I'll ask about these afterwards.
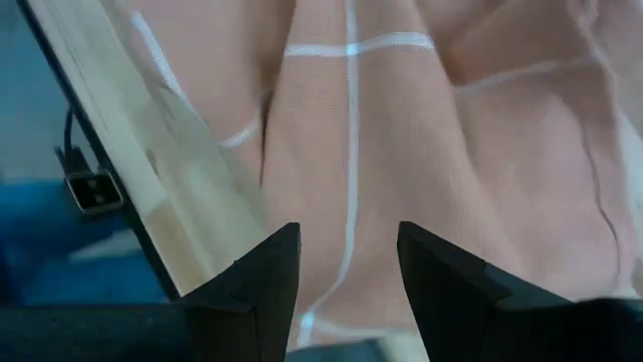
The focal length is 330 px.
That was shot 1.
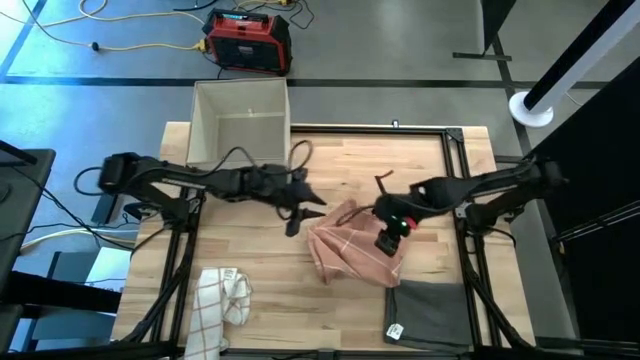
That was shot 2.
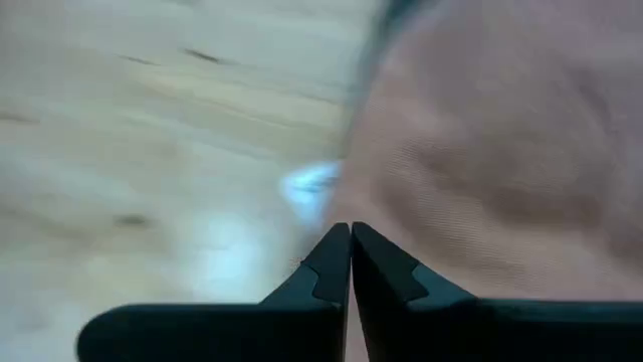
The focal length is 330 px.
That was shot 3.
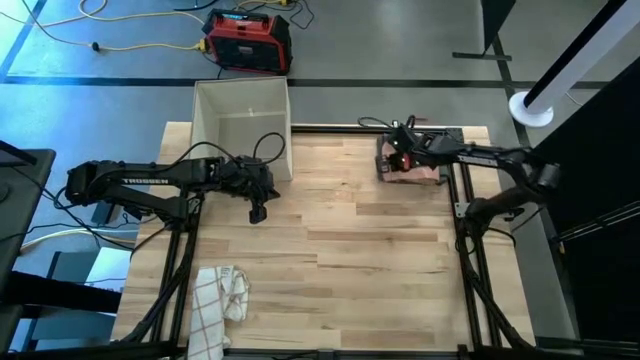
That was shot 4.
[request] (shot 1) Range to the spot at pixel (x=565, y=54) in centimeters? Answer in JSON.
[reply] {"estimate_cm": 19.6}
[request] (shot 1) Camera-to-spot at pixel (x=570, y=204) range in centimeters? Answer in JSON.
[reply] {"estimate_cm": 20.4}
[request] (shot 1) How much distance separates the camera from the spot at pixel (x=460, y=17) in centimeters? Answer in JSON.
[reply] {"estimate_cm": 21.5}
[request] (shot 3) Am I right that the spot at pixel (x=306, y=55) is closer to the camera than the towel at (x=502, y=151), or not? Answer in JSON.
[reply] {"estimate": false}
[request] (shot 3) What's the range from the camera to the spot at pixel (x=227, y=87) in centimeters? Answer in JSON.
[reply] {"estimate_cm": 20.6}
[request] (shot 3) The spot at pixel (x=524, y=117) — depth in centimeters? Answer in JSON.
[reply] {"estimate_cm": 16.3}
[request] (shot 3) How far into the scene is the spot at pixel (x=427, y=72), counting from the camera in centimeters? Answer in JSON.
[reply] {"estimate_cm": 17.8}
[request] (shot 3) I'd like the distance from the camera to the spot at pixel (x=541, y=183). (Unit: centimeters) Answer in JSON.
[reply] {"estimate_cm": 15.8}
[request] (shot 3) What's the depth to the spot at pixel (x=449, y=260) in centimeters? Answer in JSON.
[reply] {"estimate_cm": 16.9}
